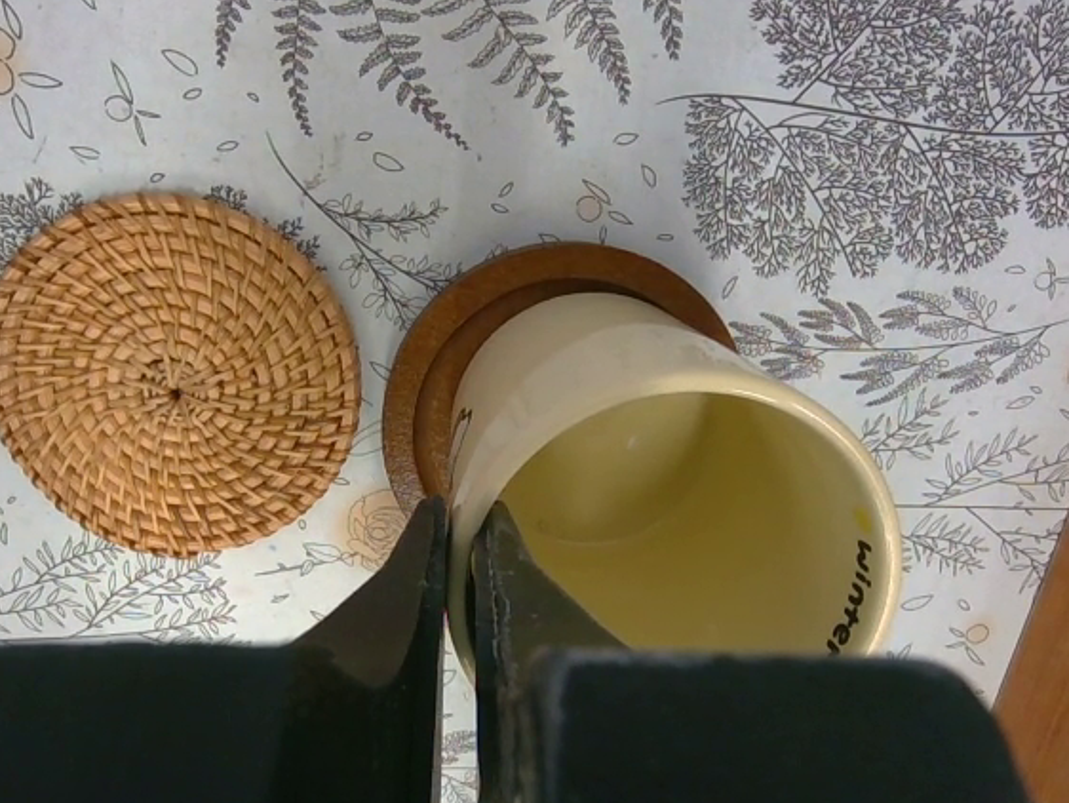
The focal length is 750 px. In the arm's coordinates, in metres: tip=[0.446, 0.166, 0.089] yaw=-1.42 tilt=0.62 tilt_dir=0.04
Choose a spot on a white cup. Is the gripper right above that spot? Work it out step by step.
White cup: at (695, 501)
Spot straight below the gripper: (448, 427)
Gap right in the picture ≈ 0.070 m
Gap up in the picture ≈ -0.020 m
Picture right, in the arm's axes = (cos(yaw), sin(yaw)) = (cos(-1.42), sin(-1.42)) = (0.150, -0.989)
Picture up, in the arm's axes = (-sin(yaw), cos(yaw)) = (0.989, 0.150)
Move = gap right × picture right + gap up × picture up = 0.070 × (0.150, -0.989) + (-0.020) × (0.989, 0.150) = (-0.009, -0.072) m
New position = tip + move = (0.446, 0.166) + (-0.009, -0.072) = (0.437, 0.094) m
Length of the move = √((-0.009)² + (-0.072)²) = 0.073 m
Lined up (within 0.02 m)? 0.073 ≥ 0.02, so no
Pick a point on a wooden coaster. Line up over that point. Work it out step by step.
Wooden coaster: at (501, 288)
Spot straight below the gripper: (448, 427)
Gap right in the picture ≈ 0.015 m
Gap up in the picture ≈ 0.040 m
Picture right, in the arm's axes = (cos(yaw), sin(yaw)) = (cos(-1.42), sin(-1.42)) = (0.150, -0.989)
Picture up, in the arm's axes = (-sin(yaw), cos(yaw)) = (0.989, 0.150)
Move = gap right × picture right + gap up × picture up = 0.015 × (0.150, -0.989) + 0.040 × (0.989, 0.150) = (0.042, -0.009) m
New position = tip + move = (0.446, 0.166) + (0.042, -0.009) = (0.488, 0.157) m
Length of the move = √(0.042² + (-0.009)²) = 0.043 m
Lined up already (within 0.02 m)? 0.043 ≥ 0.02, so no
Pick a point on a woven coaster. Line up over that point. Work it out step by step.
Woven coaster: at (170, 360)
Spot straight below the gripper: (448, 427)
Gap right in the picture ≈ -0.079 m
Gap up in the picture ≈ 0.020 m
Picture right, in the arm's axes = (cos(yaw), sin(yaw)) = (cos(-1.42), sin(-1.42)) = (0.150, -0.989)
Picture up, in the arm's axes = (-sin(yaw), cos(yaw)) = (0.989, 0.150)
Move = gap right × picture right + gap up × picture up = -0.079 × (0.150, -0.989) + 0.020 × (0.989, 0.150) = (0.008, 0.081) m
New position = tip + move = (0.446, 0.166) + (0.008, 0.081) = (0.454, 0.247) m
Length of the move = √(0.008² + 0.081²) = 0.081 m
Lined up already (within 0.02 m)? 0.081 ≥ 0.02, so no
